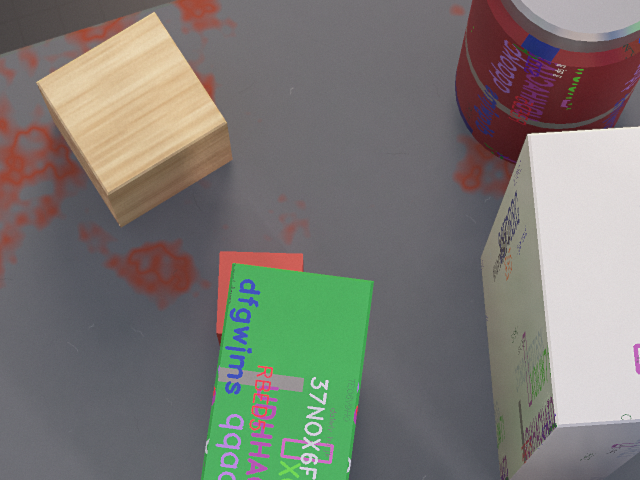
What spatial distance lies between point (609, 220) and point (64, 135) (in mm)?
252

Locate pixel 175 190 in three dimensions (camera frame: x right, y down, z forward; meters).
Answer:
(-0.056, -0.019, 0.753)

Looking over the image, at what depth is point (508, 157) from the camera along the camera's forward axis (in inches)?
29.56

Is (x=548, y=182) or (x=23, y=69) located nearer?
(x=548, y=182)

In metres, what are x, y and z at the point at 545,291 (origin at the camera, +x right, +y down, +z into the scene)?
(0.067, 0.015, 0.576)

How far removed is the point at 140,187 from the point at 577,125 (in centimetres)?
16.2

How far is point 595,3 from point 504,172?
152mm

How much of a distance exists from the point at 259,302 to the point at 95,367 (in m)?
0.189

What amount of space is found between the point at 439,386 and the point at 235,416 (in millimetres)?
193

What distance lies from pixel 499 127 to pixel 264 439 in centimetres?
20.8

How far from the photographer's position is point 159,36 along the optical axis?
72.0cm

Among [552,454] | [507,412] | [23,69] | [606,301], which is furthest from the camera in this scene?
[23,69]

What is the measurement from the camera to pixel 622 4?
2.029 ft

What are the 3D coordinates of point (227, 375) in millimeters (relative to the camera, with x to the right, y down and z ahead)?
(-27, 39, 564)

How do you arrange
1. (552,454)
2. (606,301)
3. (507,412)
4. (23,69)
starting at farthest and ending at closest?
(23,69) → (507,412) → (552,454) → (606,301)

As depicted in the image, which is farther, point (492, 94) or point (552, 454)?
point (492, 94)

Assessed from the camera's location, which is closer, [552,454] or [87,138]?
[552,454]

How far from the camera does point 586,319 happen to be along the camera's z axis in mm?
574

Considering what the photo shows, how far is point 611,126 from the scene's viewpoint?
738 millimetres

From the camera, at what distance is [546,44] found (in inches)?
24.91

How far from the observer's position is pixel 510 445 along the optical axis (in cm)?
69.1

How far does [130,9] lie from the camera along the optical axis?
5.036 feet

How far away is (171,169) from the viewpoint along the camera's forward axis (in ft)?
2.377
